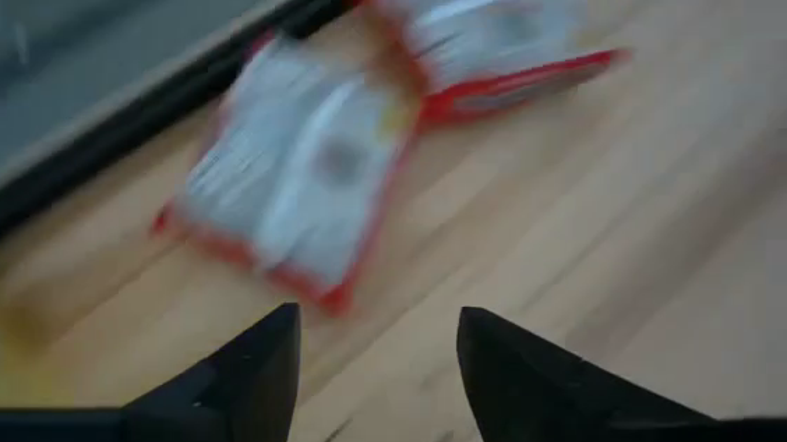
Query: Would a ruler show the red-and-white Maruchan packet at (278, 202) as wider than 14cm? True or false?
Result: False
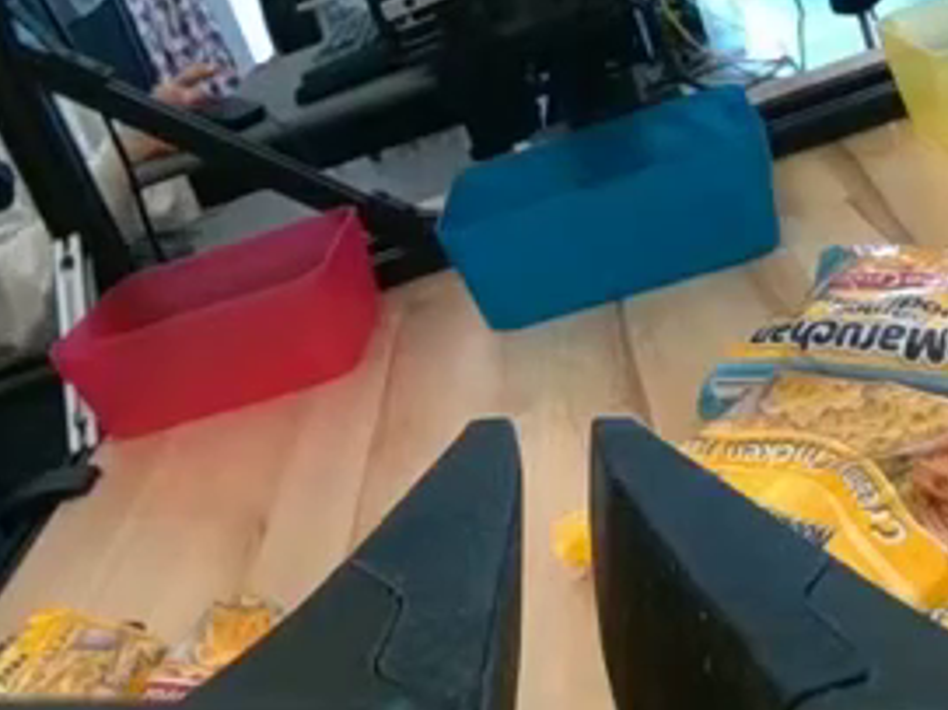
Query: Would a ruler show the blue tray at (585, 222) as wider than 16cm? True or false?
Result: False
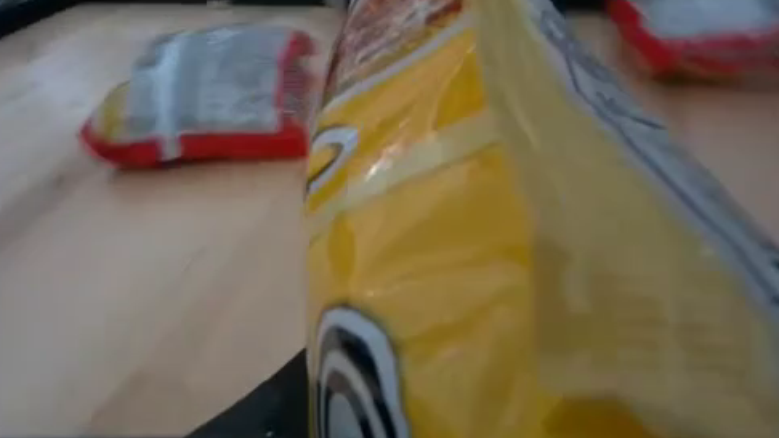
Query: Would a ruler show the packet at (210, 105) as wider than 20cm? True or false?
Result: False
